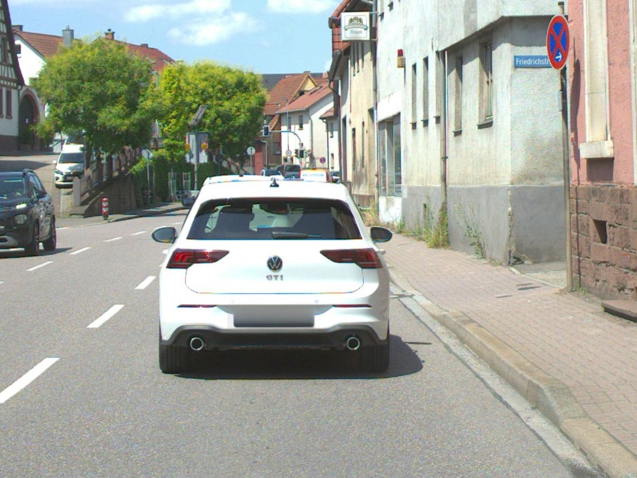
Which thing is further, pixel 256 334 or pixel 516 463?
pixel 256 334

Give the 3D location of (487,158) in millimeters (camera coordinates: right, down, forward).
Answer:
(2603, -1221, 29205)

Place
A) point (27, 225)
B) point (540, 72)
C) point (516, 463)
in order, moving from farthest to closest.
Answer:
1. point (27, 225)
2. point (540, 72)
3. point (516, 463)

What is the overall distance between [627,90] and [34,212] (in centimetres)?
1890

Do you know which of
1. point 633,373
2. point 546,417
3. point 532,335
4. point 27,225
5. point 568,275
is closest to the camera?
point 546,417

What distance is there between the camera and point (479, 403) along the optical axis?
41.2ft

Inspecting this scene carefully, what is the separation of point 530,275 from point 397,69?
2286cm

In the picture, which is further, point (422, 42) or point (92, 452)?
point (422, 42)

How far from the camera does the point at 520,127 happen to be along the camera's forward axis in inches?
1019

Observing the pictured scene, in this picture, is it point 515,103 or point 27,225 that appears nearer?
point 515,103

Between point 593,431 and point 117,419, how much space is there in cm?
297

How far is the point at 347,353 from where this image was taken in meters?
13.9

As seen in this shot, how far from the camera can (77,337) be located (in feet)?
56.9

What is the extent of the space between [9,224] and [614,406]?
25001 millimetres

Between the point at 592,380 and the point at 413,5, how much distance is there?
99.5 ft

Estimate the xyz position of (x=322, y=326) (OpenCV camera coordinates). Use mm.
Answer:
(28, 618, 13447)

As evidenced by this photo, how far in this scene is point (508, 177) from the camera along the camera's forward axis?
2706 cm

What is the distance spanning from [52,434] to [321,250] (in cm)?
304

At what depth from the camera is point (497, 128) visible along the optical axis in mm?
28271

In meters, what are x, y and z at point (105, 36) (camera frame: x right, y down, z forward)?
(-8.98, -8.47, 79.98)

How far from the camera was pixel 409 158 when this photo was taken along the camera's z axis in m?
45.4

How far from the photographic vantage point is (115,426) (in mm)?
11496

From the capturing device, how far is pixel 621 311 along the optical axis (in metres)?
17.2
